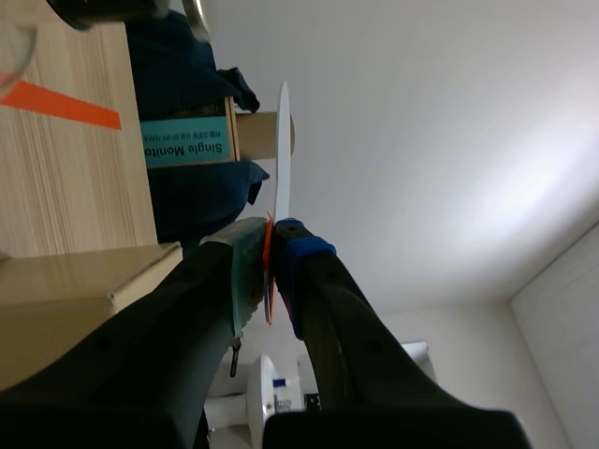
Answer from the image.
Check whether point [317, 73] lies at a greater depth than point [168, 106]. Yes or no?
Answer:
yes
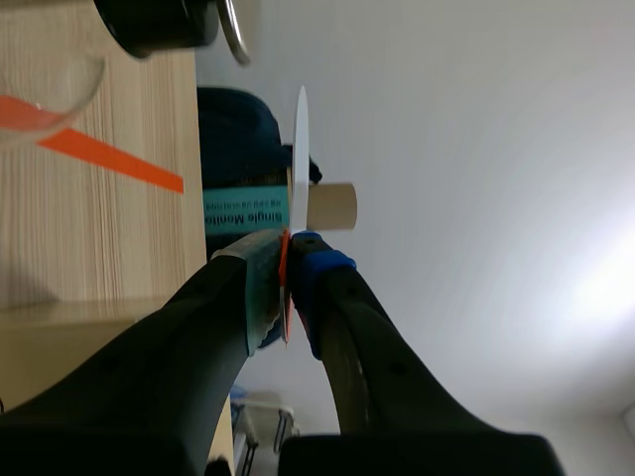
Check whether point [129, 113] lies at a greater depth than point [68, 104]. Yes or no?
Answer:
yes
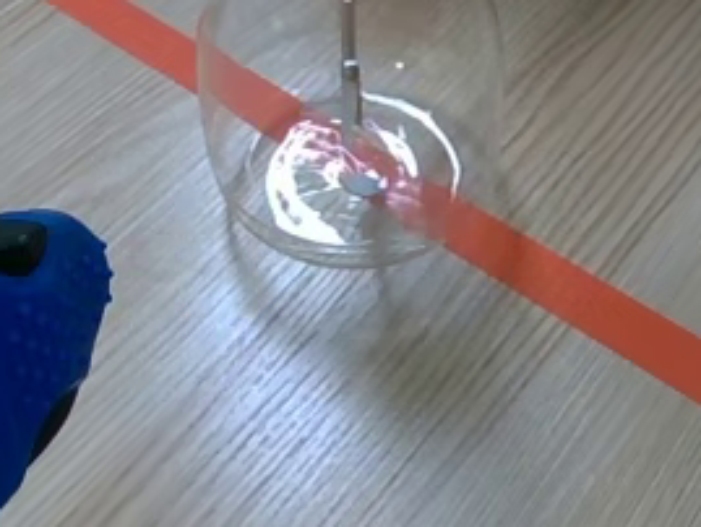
Check whether point [24, 163] lies at a greater depth than point [175, 384]. Yes or no?
Answer:
yes
